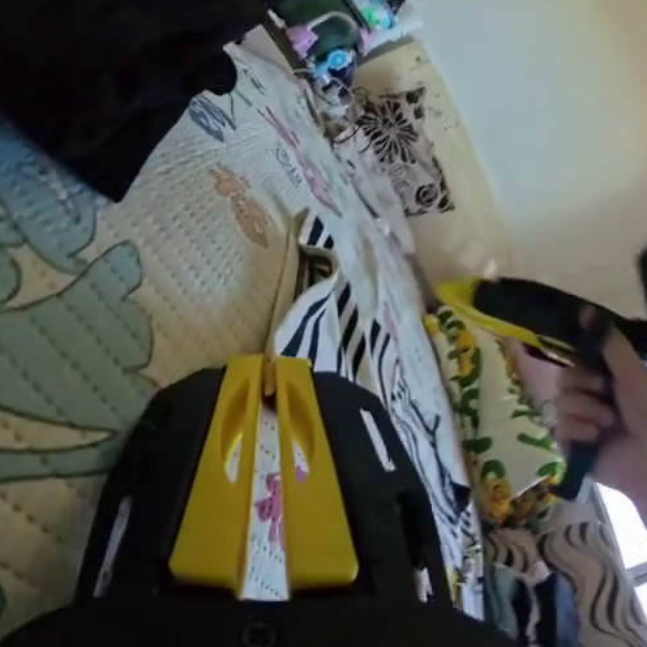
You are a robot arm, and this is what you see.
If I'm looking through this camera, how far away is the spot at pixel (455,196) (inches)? Approximately 102.3 inches.
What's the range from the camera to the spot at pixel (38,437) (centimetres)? Depth: 10.3 centimetres.
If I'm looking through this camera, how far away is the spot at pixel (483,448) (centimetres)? Roughly 166.1 centimetres.
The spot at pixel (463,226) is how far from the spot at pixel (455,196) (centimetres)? Just about 23.4 centimetres.
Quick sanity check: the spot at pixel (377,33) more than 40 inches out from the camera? Yes.
